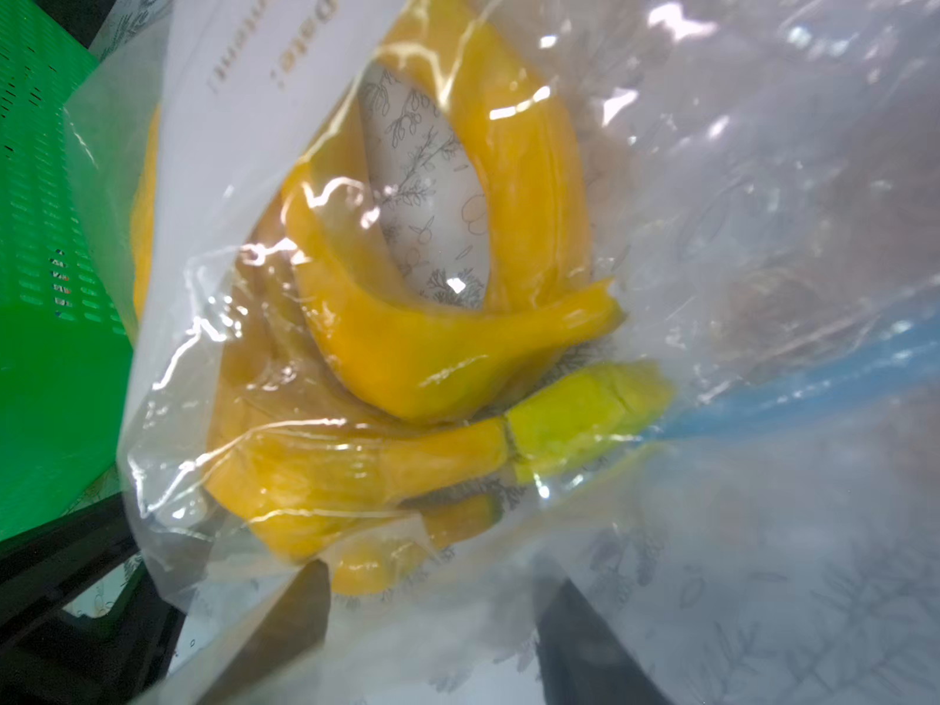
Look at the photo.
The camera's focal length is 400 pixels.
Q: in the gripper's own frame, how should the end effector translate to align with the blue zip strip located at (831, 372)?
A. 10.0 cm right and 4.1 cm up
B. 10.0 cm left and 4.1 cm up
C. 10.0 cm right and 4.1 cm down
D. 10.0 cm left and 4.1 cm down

A. 10.0 cm right and 4.1 cm up

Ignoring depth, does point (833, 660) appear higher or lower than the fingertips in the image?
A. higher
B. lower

B. lower

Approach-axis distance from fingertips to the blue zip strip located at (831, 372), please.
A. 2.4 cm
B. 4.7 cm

A. 2.4 cm

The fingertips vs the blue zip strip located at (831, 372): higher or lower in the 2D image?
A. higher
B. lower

B. lower

